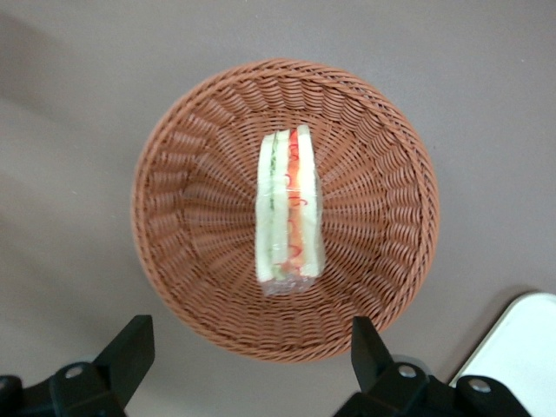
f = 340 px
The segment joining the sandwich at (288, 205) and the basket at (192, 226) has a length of 144 millimeters.
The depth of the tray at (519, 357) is 376 millimeters.
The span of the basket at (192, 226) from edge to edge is 288 millimeters.
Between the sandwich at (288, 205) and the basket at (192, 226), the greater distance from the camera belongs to the basket.
